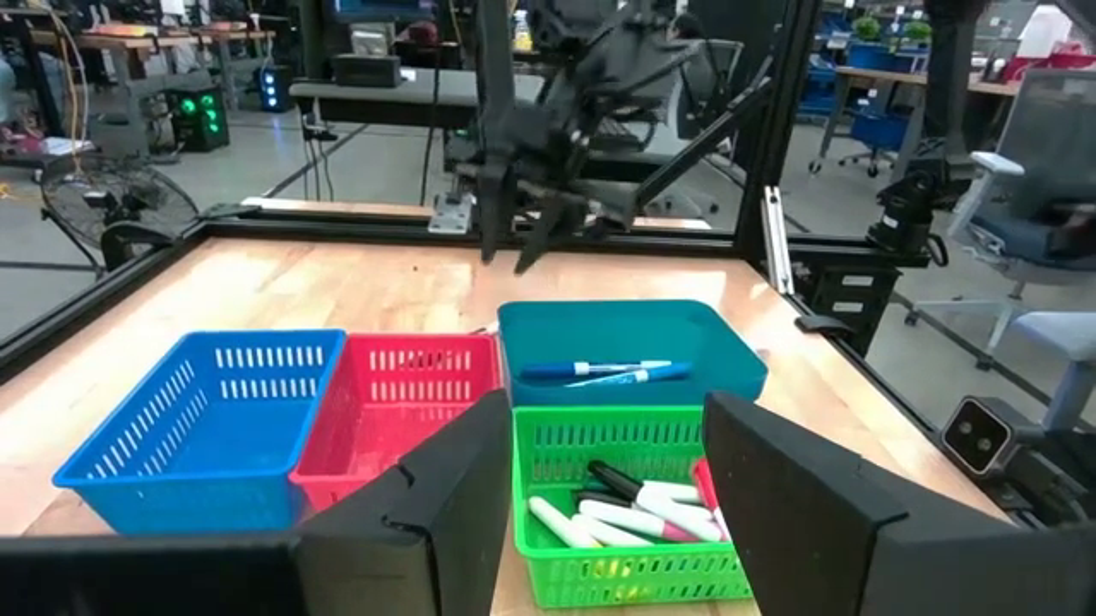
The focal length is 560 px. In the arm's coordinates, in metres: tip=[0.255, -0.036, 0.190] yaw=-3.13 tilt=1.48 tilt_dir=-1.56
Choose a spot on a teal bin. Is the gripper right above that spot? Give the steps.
Teal bin: pixel (625, 334)
Spot straight below the gripper: below the image
Gap right in the image ≈ 0.062 m
Gap up in the image ≈ 0.329 m
Image right, in the arm's axes = (cos(yaw), sin(yaw)) = (cos(-3.13), sin(-3.13)) = (-1.000, -0.012)
Image up, in the arm's axes = (-sin(yaw), cos(yaw)) = (0.012, -1.000)
Move = gap right × image right + gap up × image up = 0.062 × (-1.000, -0.012) + 0.329 × (0.012, -1.000) = (-0.058, -0.330) m
New position = tip + move = (0.255, -0.036) + (-0.058, -0.330) = (0.197, -0.366) m
Distance to move = √((-0.058)² + (-0.330)²) = 0.335 m
Lined up (within 0.02 m)? 0.335 ≥ 0.02, so no
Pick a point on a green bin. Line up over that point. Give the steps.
Green bin: pixel (620, 515)
Spot straight below the gripper: below the image
Gap right in the image ≈ 0.042 m
Gap up in the image ≈ 0.148 m
Image right, in the arm's axes = (cos(yaw), sin(yaw)) = (cos(-3.13), sin(-3.13)) = (-1.000, -0.012)
Image up, in the arm's axes = (-sin(yaw), cos(yaw)) = (0.012, -1.000)
Move = gap right × image right + gap up × image up = 0.042 × (-1.000, -0.012) + 0.148 × (0.012, -1.000) = (-0.040, -0.149) m
New position = tip + move = (0.255, -0.036) + (-0.040, -0.149) = (0.215, -0.185) m
Distance to move = √((-0.040)² + (-0.149)²) = 0.154 m
Already lined up (within 0.02 m)? 0.154 ≥ 0.02, so no
